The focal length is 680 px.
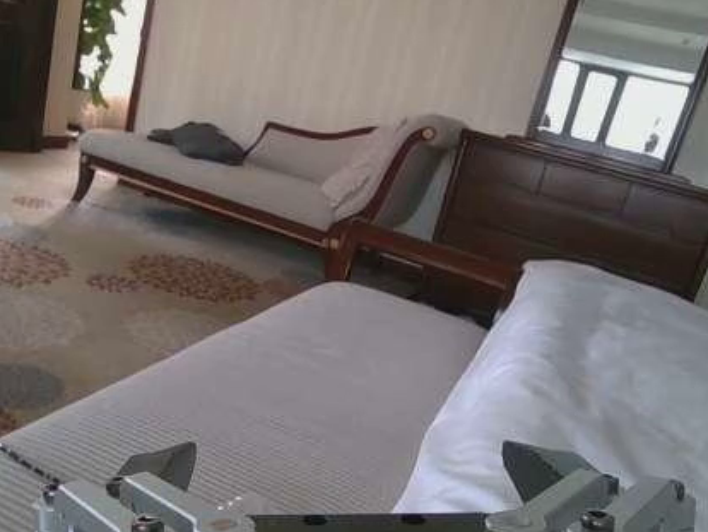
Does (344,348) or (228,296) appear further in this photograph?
(228,296)

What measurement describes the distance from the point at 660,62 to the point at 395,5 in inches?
52.07

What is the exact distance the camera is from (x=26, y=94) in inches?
169.76

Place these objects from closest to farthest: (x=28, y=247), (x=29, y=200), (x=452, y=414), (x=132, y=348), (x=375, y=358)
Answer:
(x=452, y=414), (x=375, y=358), (x=132, y=348), (x=28, y=247), (x=29, y=200)

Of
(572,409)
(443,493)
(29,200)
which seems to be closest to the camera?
(443,493)

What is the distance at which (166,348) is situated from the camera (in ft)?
6.824

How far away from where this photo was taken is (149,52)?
161.08 inches

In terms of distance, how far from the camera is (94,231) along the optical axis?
121.75 inches

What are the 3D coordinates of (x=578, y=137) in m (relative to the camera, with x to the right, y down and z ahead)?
(1.092, -0.622, 3.389)

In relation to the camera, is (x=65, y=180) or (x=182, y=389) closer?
(x=182, y=389)

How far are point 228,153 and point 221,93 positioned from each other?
59.1 cm

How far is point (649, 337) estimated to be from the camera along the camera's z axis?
3.740ft

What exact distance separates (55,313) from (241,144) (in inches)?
82.05

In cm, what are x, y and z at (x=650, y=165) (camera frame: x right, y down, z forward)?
(140.0, -47.4, 329.8)

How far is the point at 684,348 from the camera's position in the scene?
1109 mm

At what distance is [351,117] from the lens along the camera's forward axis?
3762mm

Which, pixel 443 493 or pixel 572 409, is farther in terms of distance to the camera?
pixel 572 409

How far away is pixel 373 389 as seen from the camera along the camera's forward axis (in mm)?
1099

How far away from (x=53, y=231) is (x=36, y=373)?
1381mm

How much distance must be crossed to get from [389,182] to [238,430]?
7.312ft

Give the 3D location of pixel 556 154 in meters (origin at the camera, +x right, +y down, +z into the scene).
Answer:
(0.881, -0.482, 3.029)

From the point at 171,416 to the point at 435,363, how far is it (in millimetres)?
590

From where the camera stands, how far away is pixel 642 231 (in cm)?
295.7
